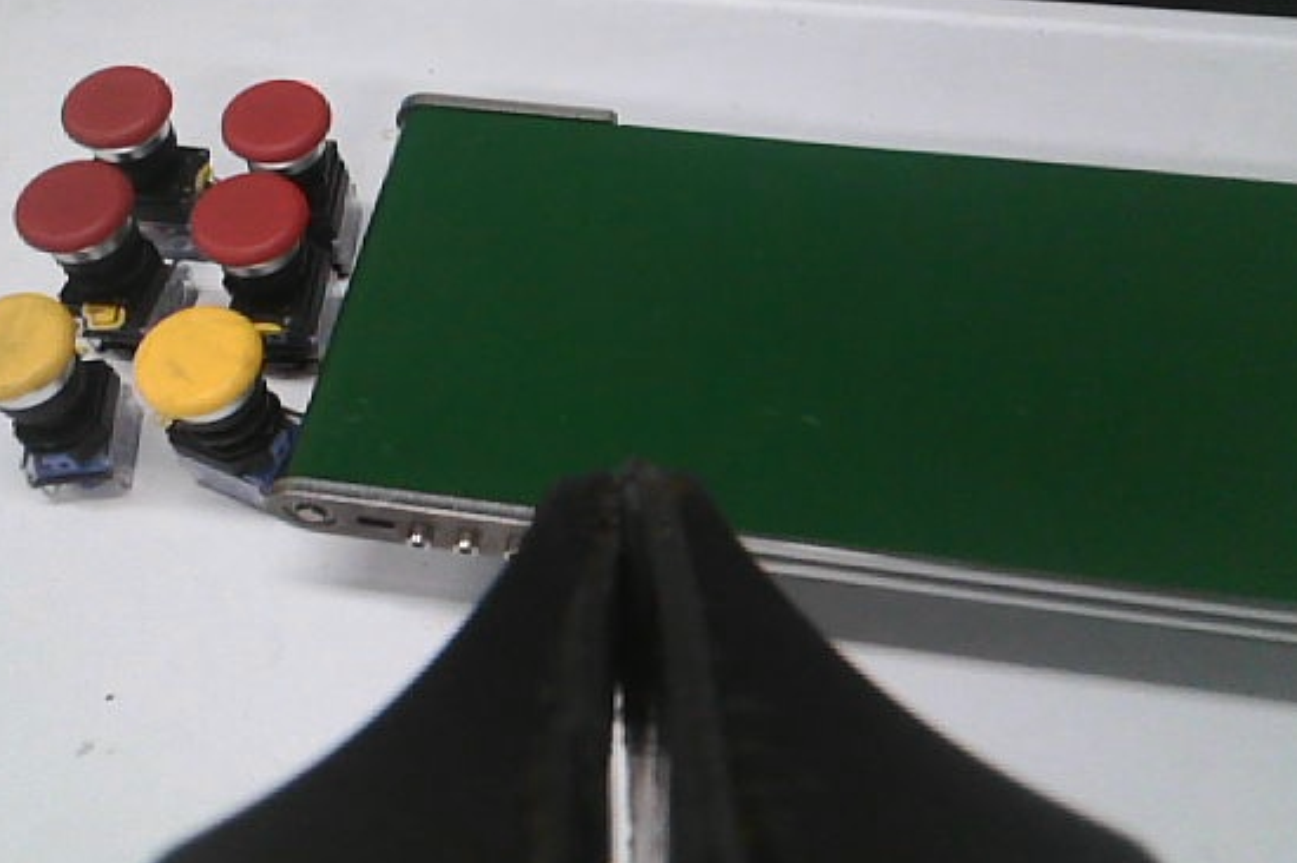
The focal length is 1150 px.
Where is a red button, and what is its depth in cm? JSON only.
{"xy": [119, 104], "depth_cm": 41.0}
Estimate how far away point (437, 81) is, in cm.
52.0
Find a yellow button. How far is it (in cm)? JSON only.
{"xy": [12, 350], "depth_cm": 35.3}
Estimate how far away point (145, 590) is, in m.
0.388
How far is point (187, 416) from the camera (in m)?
0.346
